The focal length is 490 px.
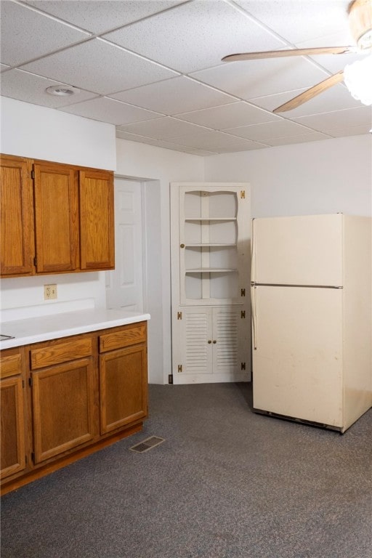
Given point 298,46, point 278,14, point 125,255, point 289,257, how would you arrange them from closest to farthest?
1. point 278,14
2. point 298,46
3. point 289,257
4. point 125,255

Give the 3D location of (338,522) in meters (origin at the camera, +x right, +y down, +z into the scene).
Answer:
(0.79, 1.26, 2.52)

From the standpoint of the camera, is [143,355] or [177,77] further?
[143,355]

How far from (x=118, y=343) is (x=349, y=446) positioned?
1.78m

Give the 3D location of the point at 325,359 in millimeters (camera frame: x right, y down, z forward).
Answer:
(1056, 606, 3678)

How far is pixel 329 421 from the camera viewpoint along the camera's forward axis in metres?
3.66

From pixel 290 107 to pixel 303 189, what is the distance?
2.60 m

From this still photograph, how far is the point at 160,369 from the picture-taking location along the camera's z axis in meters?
4.96

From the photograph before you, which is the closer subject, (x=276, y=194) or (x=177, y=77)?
(x=177, y=77)

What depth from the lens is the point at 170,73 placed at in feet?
8.83

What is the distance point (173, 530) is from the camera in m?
2.46

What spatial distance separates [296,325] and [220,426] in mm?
986

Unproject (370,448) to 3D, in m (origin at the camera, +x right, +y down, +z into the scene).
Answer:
(1.28, 1.18, 3.38)

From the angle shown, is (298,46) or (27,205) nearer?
(298,46)

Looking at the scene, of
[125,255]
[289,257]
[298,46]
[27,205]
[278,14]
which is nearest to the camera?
[278,14]

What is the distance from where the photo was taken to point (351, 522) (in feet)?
8.26

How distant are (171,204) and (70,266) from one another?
1.68 meters

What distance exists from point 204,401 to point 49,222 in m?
2.15

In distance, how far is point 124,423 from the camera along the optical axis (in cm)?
353

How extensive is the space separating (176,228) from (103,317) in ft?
5.47

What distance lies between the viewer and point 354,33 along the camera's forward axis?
190 centimetres

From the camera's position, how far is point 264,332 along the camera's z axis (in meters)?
3.97

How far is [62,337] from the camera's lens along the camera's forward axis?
305 cm
